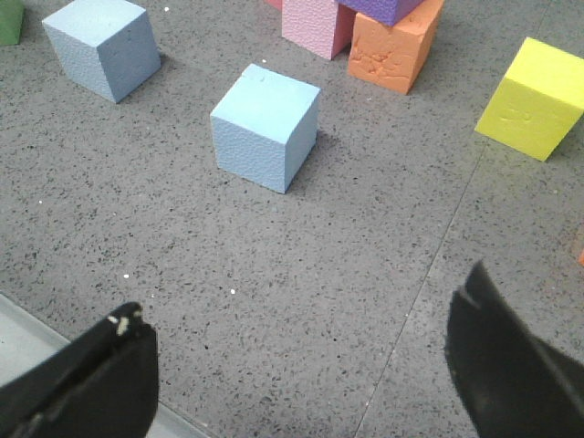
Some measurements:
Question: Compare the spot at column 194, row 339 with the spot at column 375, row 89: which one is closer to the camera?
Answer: the spot at column 194, row 339

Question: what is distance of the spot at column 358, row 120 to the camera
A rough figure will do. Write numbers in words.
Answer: forty centimetres

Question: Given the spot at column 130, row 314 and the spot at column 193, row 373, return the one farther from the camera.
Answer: the spot at column 193, row 373

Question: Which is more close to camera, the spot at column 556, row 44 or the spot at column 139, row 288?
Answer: the spot at column 139, row 288

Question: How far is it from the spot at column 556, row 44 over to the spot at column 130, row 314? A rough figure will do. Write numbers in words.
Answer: fifty-two centimetres

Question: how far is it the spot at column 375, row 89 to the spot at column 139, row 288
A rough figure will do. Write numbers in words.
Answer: twenty-seven centimetres

